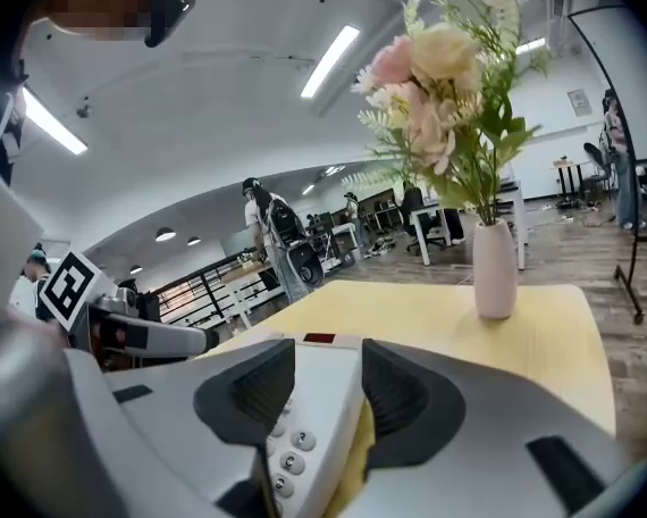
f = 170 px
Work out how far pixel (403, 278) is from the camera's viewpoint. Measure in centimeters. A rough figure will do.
206 cm

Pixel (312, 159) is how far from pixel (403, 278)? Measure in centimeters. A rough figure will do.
315 cm

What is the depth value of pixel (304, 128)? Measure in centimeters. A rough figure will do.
341 cm

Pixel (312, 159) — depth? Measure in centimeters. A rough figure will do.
353 cm

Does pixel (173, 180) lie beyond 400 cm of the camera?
no

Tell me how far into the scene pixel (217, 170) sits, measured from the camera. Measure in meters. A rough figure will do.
2.64 m

